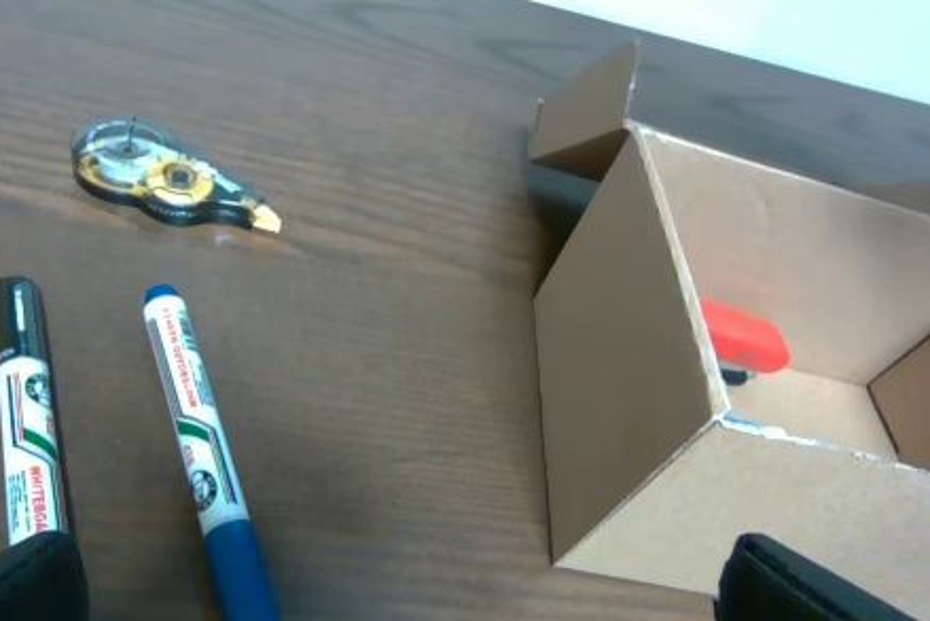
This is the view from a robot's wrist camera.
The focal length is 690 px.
Is the blue marker on the gripper's line, within 4.3cm? Answer: no
By how much, and which way, is the box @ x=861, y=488 off to the side of the gripper? Use a full sentence. Answer: I need to move sideways to line up with the box, and the move is 13cm to the right.
Please estimate how far the box lies ahead of the gripper tips along its pointing axis. Use a full sentence. Answer: In the gripper's forward direction, the gap from the tips to the box measures 8cm.
How far forward is the blue marker, measured from the fingertips along where the gripper points? Use a full sentence. Answer: Only counting the approach direction, the blue marker is forward of the fingertip plane by 9cm.
